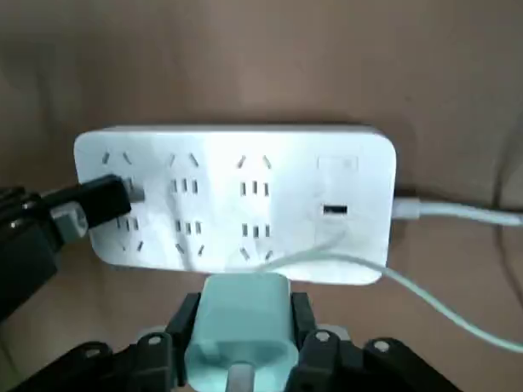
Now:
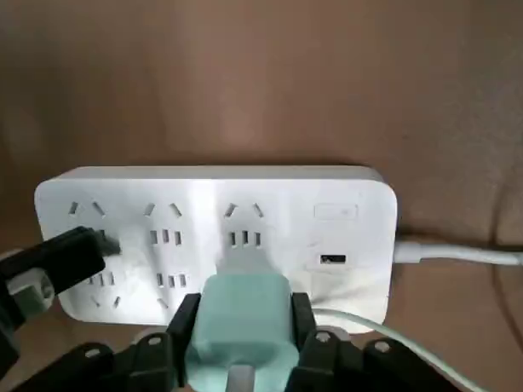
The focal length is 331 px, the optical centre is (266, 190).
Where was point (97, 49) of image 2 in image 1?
[128, 18]
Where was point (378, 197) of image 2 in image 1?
[378, 151]
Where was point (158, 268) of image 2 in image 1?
[177, 215]
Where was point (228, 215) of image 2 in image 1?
[240, 166]
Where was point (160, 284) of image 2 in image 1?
[178, 230]
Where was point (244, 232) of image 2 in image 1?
[254, 182]
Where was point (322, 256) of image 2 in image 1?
[325, 207]
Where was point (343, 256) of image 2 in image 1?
[345, 208]
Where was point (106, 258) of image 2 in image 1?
[132, 204]
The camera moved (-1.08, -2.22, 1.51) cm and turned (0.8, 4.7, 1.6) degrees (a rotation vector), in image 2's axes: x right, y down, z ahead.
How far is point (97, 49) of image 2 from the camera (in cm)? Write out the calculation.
In image 1: (128, 18)
Lens distortion: small
Corrected for the turn = (128, 18) rotated by (-0.8, -4.7, -1.6) degrees = (91, 22)
Disparity in y = 22 - 49 = -27 px
Pixels from centre = 22 - 190 = -168 px
Depth = (focal length * move down - pixels from centre * move ahead) / disparity = (331 * (-2.22) - (-168) * 1.51) / (-27) = (-734.82 - (-253.68)) / (-27) = -481.14 / (-27) = 17.8 cm
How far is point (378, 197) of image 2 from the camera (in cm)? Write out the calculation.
In image 1: (378, 151)
Lens distortion: small
Corrected for the turn = (378, 151) rotated by (-0.8, -4.7, -1.6) degrees = (347, 154)
Disparity in y = 154 - 197 = -43 px
Pixels from centre = 154 - 190 = -36 px
Depth = (focal length * move down - pixels from centre * move ahead) / disparity = (331 * (-2.22) - (-36) * 1.51) / (-43) = (-734.82 - (-54.36)) / (-43) = -680.46 / (-43) = 15.8 cm
